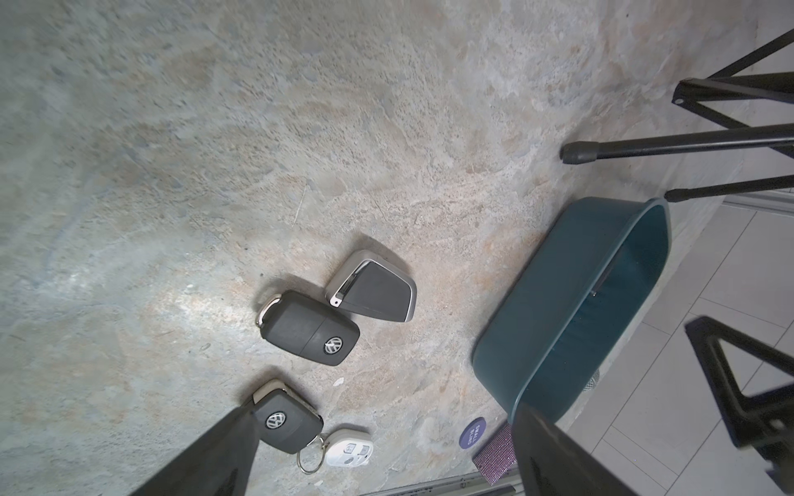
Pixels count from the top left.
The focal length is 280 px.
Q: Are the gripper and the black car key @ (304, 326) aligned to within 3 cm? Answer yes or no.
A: No.
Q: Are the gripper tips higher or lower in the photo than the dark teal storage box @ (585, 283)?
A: Lower.
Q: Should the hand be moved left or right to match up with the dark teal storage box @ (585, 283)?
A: Right.
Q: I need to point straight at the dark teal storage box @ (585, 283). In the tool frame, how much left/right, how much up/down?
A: 17.0 cm to the right, then 3.5 cm down.
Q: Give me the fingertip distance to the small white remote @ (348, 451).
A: 18.2 cm.
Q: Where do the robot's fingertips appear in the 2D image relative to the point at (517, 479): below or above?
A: Above.
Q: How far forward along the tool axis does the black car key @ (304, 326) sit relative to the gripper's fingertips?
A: 7.0 cm.
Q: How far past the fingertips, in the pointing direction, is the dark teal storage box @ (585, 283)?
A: 13.9 cm.
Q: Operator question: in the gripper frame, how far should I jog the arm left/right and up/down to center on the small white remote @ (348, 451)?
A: 3.2 cm to the left, then 16.0 cm down.
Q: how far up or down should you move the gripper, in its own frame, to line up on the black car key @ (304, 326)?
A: 2.1 cm down.
